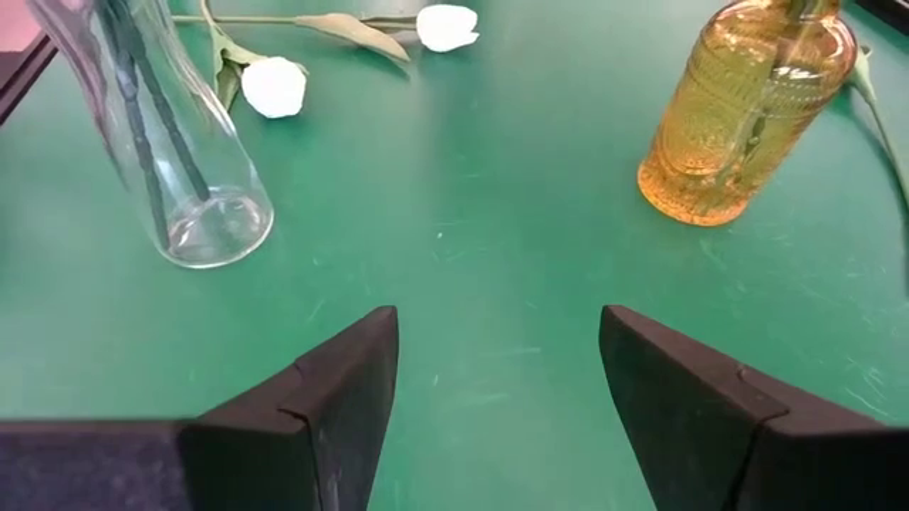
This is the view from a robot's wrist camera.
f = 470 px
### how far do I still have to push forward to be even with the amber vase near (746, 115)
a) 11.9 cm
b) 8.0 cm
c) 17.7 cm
a

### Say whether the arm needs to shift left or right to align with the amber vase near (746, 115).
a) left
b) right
b

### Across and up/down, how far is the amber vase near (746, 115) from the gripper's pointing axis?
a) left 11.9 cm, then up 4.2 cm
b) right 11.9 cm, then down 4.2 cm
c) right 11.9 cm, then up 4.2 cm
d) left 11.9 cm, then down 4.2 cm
c

